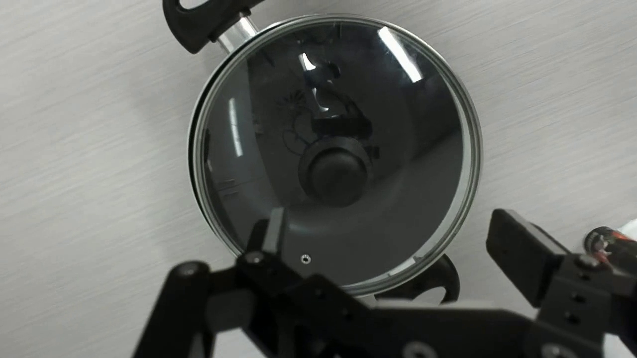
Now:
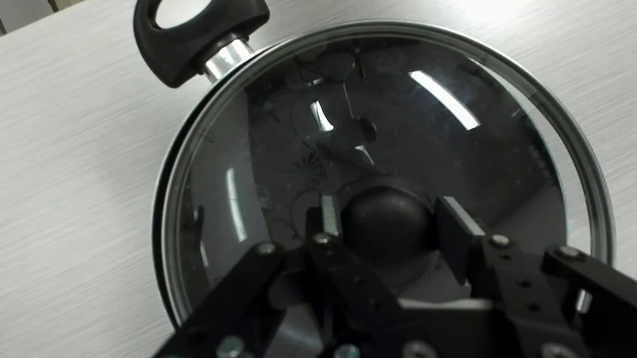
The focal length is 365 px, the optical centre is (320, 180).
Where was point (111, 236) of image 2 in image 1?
[148, 149]
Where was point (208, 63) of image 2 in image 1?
[221, 36]
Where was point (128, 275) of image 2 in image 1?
[163, 177]
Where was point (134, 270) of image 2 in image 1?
[167, 174]
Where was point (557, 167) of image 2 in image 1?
[466, 128]
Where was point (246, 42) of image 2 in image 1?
[249, 17]
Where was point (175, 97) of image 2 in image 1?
hidden
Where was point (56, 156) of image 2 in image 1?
[97, 85]
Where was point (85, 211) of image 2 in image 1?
[126, 129]
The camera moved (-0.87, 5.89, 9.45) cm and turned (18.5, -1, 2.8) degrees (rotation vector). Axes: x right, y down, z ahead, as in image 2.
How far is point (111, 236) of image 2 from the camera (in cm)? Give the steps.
Match in image 1: (148, 149)
Lens distortion: small
With the camera's turn undone = (148, 149) rotated by (-18.5, 1, -2.8) degrees = (153, 277)
Disparity in x = 153 − 111 = 42 px
Pixels from centre = 153 − 320 = -167 px
Depth = (focal length × move right − pixels from centre × move ahead) ÷ disparity = (365 × (-0.87) − (-167) × 9.45) ÷ 42 = (-317.55 − (-1578.15)) ÷ 42 = 1260.6 ÷ 42 = 30.0 cm
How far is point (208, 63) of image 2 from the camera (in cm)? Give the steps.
Match in image 1: (221, 36)
Lens distortion: small
With the camera's turn undone = (221, 36) rotated by (-18.5, 1, -2.8) degrees = (231, 165)
Disparity in y = 165 − 63 = 102 px
Pixels from centre = 165 − 180 = -15 px
Depth = (focal length × move down − pixels from centre × move ahead) ÷ disparity = (365 × 5.89 − (-15) × 9.45) ÷ 102 = (2149.85 − (-141.75)) ÷ 102 = 2291.6 ÷ 102 = 22.5 cm
